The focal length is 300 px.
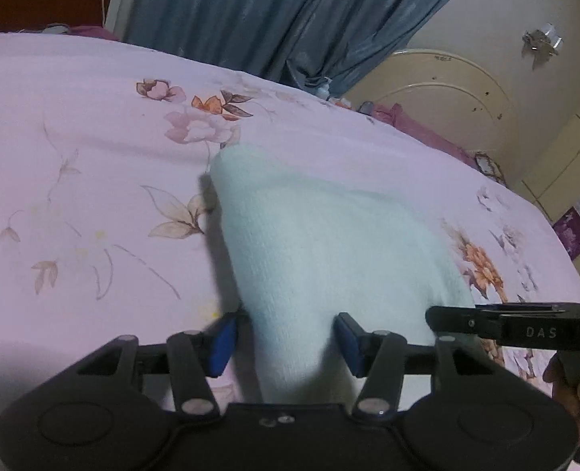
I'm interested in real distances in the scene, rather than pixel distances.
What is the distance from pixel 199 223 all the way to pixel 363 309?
11.2 cm

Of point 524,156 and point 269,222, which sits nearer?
point 269,222

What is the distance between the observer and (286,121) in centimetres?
31.6

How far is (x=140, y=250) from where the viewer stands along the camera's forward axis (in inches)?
5.98

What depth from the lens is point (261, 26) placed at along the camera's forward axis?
3.548 ft

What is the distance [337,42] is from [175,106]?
130.2cm

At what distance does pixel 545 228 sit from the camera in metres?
0.700

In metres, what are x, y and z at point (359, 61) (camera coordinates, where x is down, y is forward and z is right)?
(-0.860, 1.267, 0.343)

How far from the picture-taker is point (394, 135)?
0.465 m

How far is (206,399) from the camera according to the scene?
6.2 centimetres

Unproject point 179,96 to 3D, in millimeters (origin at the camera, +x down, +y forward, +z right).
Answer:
(-136, 254, -106)

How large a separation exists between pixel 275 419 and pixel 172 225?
0.141m

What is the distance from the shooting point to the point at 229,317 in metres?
0.134

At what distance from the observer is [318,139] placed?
12.60 inches

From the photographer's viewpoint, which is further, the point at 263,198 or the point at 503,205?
the point at 503,205

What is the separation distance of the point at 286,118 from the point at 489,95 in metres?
1.906

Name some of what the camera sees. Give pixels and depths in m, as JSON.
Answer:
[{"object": "white knit garment", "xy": [326, 259], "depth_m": 0.163}]

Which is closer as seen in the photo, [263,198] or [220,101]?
[263,198]
